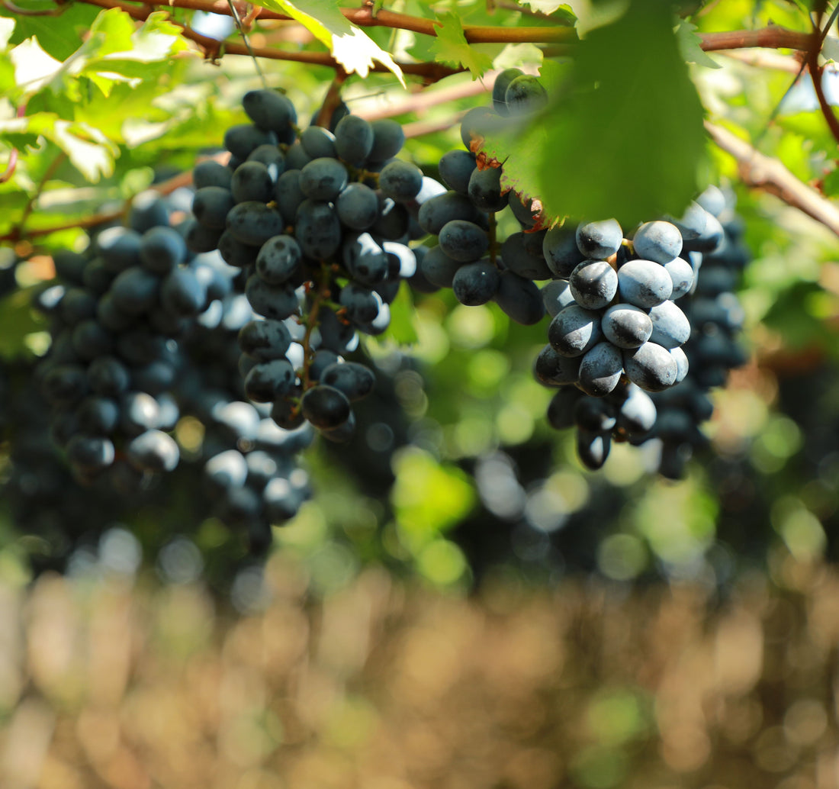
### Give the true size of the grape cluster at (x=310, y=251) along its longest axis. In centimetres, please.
16.0cm end to end.

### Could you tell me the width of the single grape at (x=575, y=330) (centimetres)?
Close to 1.9cm.

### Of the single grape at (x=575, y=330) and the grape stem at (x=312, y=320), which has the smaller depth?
The single grape, by the look of it.

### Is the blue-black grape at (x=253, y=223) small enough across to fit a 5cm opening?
yes

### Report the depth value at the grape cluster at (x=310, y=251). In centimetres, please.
The depth is 52.4cm.

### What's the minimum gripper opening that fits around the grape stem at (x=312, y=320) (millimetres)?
Around 4mm, I'd say.

